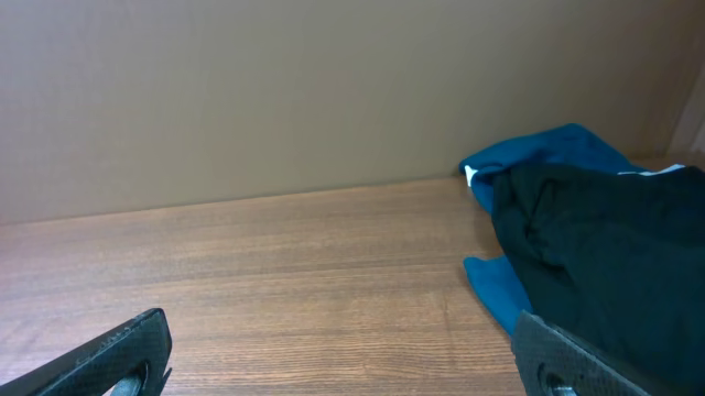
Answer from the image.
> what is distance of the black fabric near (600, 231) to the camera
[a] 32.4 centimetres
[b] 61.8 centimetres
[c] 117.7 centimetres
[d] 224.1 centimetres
[a]
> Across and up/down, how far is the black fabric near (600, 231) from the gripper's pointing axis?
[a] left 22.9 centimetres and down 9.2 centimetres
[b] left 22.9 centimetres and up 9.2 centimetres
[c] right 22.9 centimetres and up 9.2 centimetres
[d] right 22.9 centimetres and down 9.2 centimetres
[d]
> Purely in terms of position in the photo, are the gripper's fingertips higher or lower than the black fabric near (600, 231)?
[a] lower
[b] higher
[a]
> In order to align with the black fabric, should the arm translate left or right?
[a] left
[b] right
[b]
